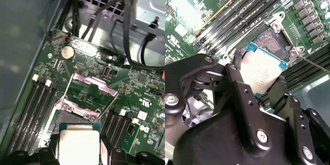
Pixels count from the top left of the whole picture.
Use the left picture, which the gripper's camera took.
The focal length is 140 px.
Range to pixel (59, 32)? The z-distance from the camera to pixel (59, 32) is 21.4 centimetres.
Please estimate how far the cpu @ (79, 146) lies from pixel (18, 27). The segment joining the cpu @ (79, 146) and pixel (18, 27) has a length of 13.4 centimetres.
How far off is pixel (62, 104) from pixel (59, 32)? The estimated distance from pixel (62, 104) to pixel (59, 32) is 11.3 centimetres.
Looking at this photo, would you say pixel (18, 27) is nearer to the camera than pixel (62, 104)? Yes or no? Yes
